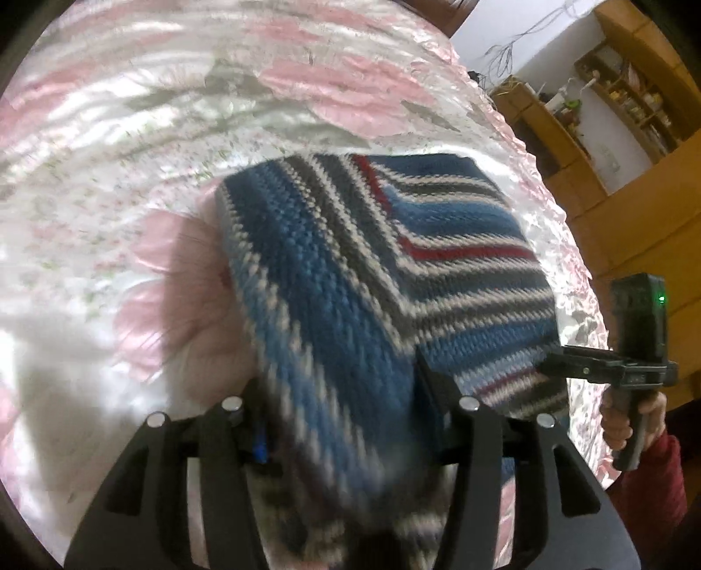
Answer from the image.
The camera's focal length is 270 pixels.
<question>Judging from the image, how far is the striped knit sweater seen at (x=460, y=272) from the spot at pixel (x=222, y=166) (centimeters)? Format: JSON</question>
<answer>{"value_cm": 19.1}</answer>
<question>I need to know which of the spot at pixel (x=222, y=166) and the spot at pixel (x=454, y=347) is farther from the camera. Format: JSON</question>
<answer>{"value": "spot at pixel (x=222, y=166)"}</answer>
<question>Work out how far the striped knit sweater seen at (x=460, y=272) is from the camera's viewpoint. Answer in centimeters. Format: JSON</question>
<answer>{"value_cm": 16.4}</answer>
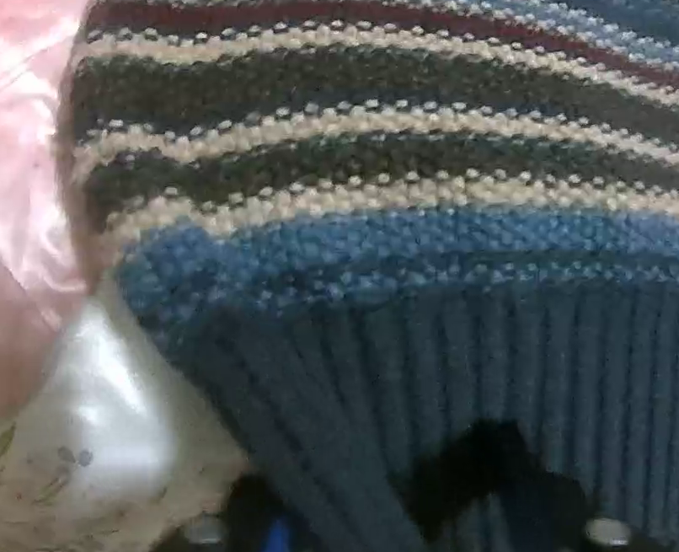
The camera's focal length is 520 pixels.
<question>Judging from the image, how far is the spot at pixel (x=632, y=211) from the striped sweater seen at (x=489, y=93) (centimeters)? Format: JSON</question>
<answer>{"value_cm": 4.9}</answer>
<question>Work out how far the spot at pixel (x=180, y=98) is from the camera's viewpoint. Answer in centimeters. Format: JSON</question>
<answer>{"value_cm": 11.0}</answer>
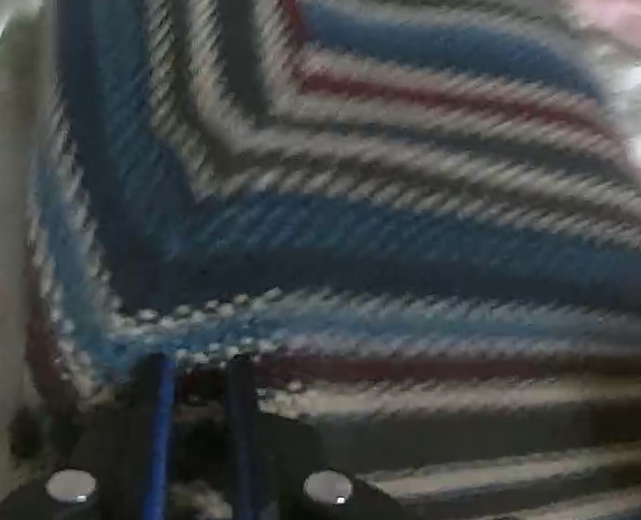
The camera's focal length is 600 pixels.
<question>Judging from the image, how far is the spot at pixel (x=94, y=2) from the folded knitted garment seen at (x=347, y=175) (centimeters)? Format: JSON</question>
<answer>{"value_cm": 10.3}</answer>
<question>Work out how far the folded knitted garment seen at (x=347, y=175) is from the camera's viewpoint. Answer in centimeters. Format: JSON</question>
<answer>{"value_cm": 17.4}</answer>
